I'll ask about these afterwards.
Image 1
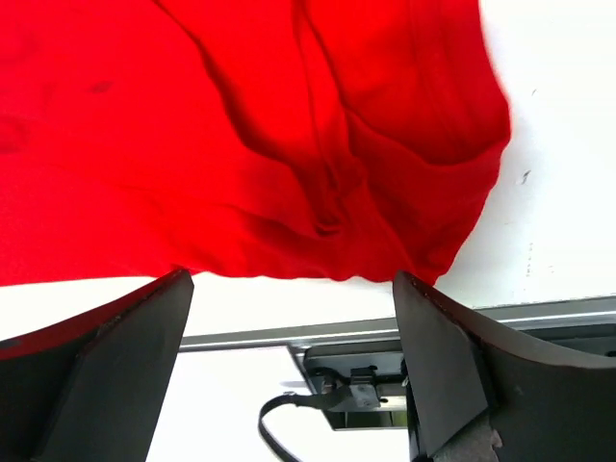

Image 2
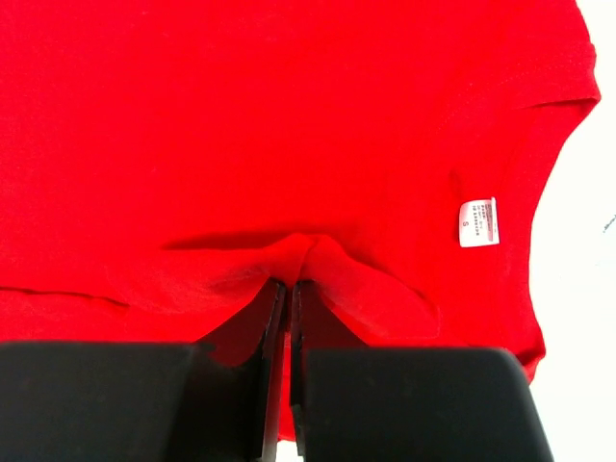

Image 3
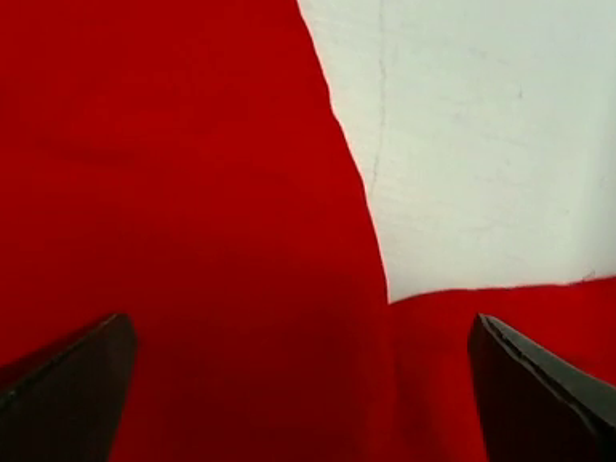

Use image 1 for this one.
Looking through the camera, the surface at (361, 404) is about 29.3 centimetres away.
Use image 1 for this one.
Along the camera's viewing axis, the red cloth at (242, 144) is 17.1 centimetres out.
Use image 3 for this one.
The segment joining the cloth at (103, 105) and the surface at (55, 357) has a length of 14.2 centimetres.
